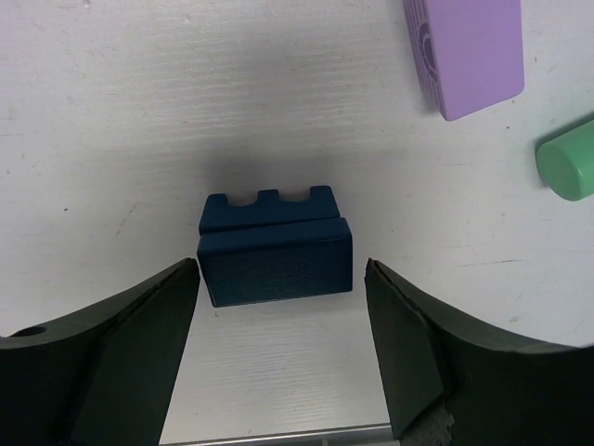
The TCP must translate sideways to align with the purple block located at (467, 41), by 64 mm right.
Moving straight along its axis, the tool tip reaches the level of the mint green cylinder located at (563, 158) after 41 mm.
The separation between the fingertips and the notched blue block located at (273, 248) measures 13 mm.
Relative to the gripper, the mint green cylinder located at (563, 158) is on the right.
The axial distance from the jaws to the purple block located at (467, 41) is 46 mm.
